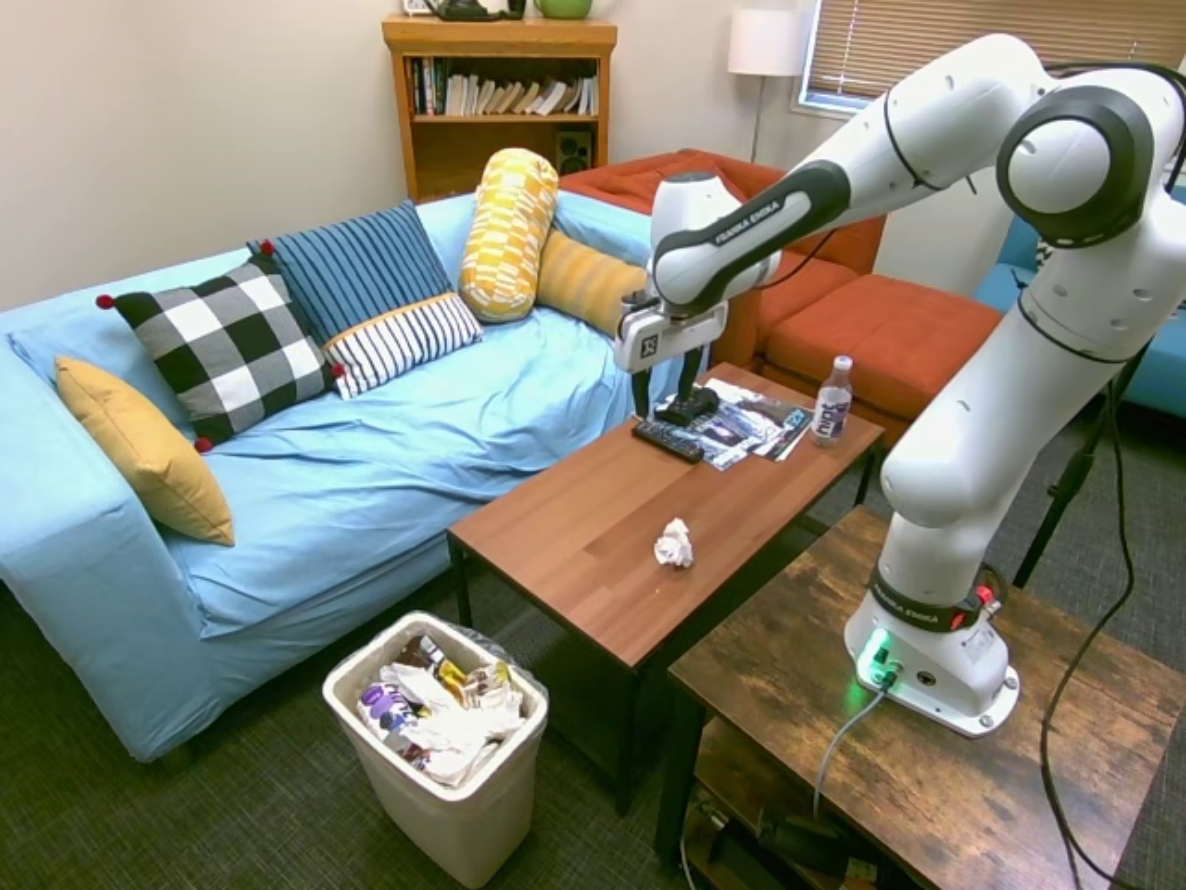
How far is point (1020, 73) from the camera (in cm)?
62.1
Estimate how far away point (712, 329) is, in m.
1.093
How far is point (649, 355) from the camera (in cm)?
102.5
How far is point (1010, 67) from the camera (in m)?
0.620
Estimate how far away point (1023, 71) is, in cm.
62.2
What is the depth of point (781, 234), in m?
0.763
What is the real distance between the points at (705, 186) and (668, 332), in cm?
20.7
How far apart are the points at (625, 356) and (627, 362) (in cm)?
0.8
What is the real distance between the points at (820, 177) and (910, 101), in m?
0.098
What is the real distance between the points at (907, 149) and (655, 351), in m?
0.428
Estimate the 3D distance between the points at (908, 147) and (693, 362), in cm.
48.1
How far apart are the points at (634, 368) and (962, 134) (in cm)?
48.4
